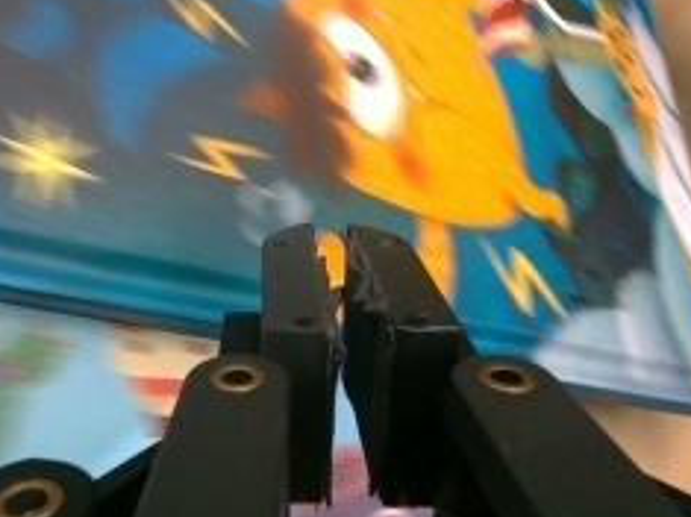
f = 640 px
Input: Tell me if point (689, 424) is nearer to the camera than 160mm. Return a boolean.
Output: false
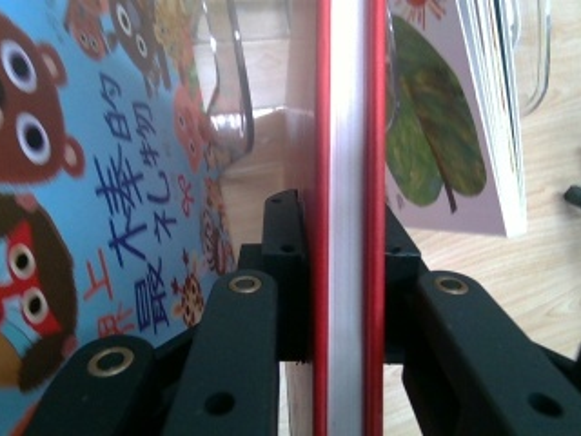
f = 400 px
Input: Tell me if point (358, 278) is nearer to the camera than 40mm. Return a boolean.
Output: false
